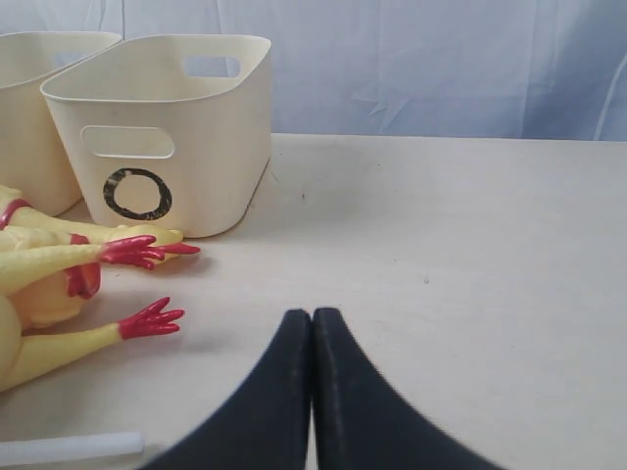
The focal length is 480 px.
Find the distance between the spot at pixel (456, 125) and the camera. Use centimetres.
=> 77.7 cm
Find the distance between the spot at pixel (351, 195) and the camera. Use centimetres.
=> 54.7 cm
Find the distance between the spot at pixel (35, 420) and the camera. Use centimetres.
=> 31.4 cm
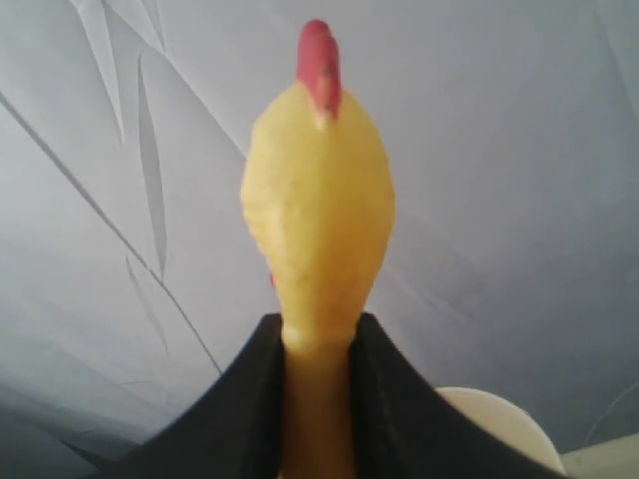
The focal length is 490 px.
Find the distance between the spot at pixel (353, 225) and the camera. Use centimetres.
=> 9.8 cm
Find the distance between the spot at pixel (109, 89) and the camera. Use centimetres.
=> 37.0 cm
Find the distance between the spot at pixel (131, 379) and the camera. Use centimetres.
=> 57.4 cm
